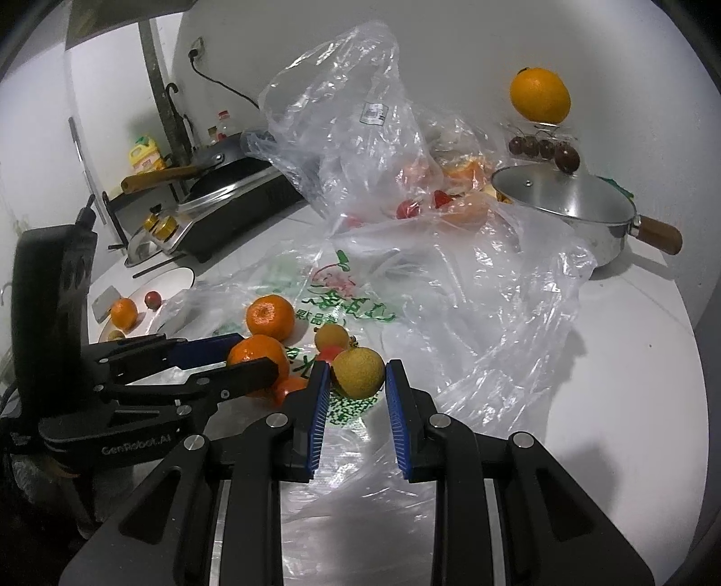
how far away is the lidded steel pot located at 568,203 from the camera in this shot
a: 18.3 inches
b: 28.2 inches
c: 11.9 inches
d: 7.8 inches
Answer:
d: 7.8 inches
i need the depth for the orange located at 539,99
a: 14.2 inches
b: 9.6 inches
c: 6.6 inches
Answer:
b: 9.6 inches
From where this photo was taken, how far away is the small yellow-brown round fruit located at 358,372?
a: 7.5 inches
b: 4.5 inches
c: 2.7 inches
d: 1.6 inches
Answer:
b: 4.5 inches
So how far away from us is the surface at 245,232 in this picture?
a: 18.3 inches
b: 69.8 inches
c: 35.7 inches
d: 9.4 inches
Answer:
a: 18.3 inches
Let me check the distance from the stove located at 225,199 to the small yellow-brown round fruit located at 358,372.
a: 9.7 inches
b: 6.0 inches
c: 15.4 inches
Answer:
c: 15.4 inches
